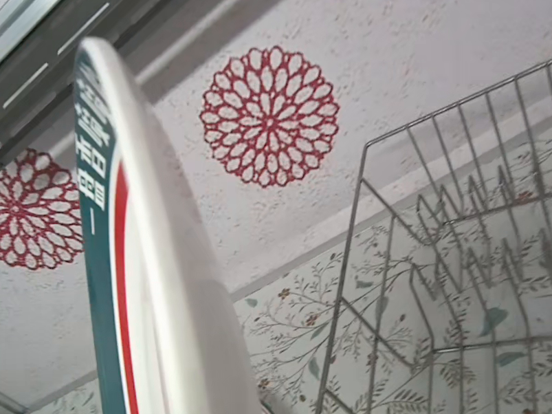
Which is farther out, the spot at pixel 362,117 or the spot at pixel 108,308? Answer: The spot at pixel 362,117
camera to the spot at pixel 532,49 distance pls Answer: About 54.5 cm
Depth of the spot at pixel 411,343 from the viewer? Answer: About 44.3 cm
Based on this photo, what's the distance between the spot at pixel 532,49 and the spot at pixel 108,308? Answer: About 54.2 cm
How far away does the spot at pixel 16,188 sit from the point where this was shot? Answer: About 62.9 cm
